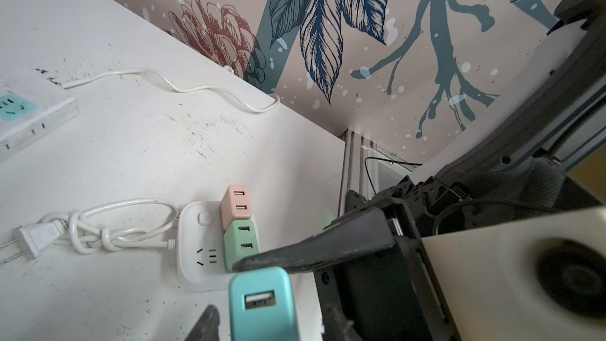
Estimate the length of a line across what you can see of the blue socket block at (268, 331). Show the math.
Actual size: about 2.5 cm
Endpoints: (231, 334), (297, 329)
Apparent size = sqrt((297 - 231)^2 + (334 - 329)^2) = 66 px
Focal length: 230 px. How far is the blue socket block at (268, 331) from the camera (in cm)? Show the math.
Depth = focal length * actual size / apparent size = 230 * 2.5 / 66 = 8.7 cm
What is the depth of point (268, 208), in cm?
37.7
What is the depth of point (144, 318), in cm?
23.7
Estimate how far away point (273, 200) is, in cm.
38.9
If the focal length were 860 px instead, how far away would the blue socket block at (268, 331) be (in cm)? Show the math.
Depth = focal length * actual size / apparent size = 860 * 2.5 / 66 = 32.6 cm
